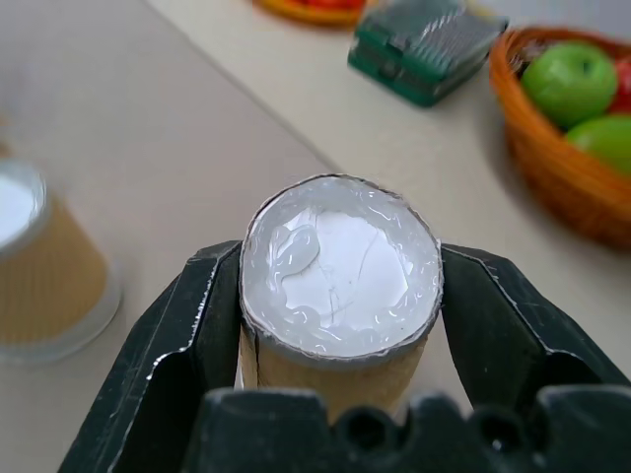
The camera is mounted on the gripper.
the spot at pixel [603, 205] depth estimate: 26.2 cm
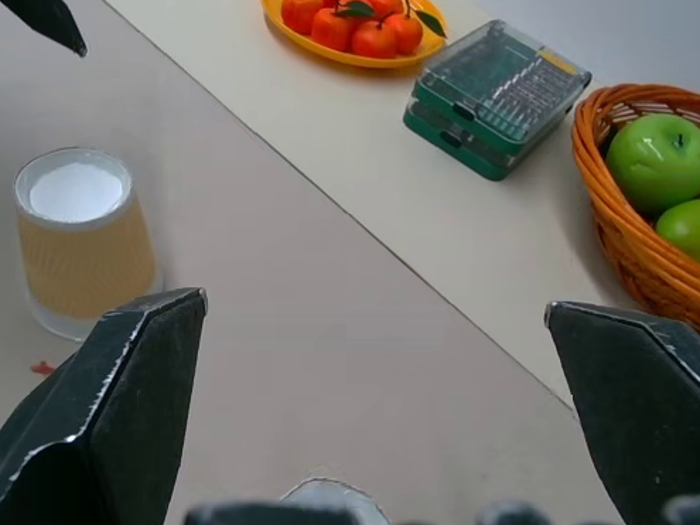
the spot at pixel [579, 287] depth estimate: 41.3 cm
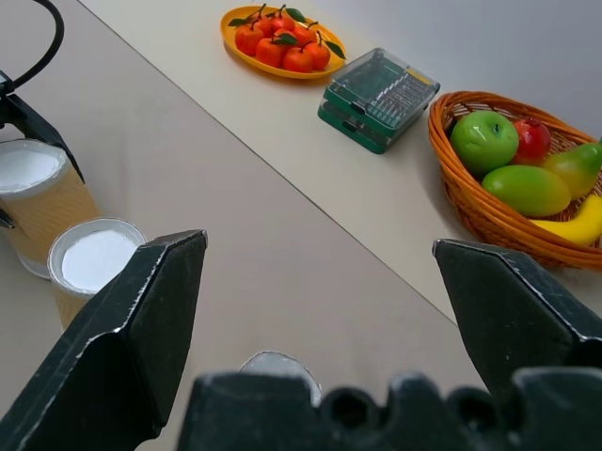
the spot at pixel [150, 288] depth estimate: 6.5 cm
